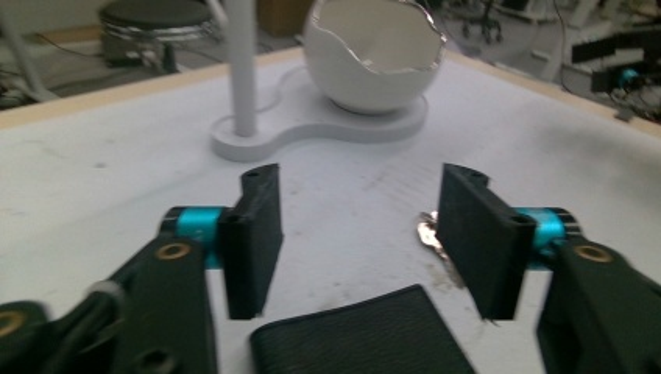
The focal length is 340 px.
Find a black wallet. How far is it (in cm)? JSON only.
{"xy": [379, 335], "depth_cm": 16.1}
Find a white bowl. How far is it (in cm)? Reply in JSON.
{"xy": [373, 39], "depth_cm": 37.3}
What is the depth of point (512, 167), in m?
0.325
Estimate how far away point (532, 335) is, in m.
0.190
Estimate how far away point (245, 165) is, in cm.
27.7
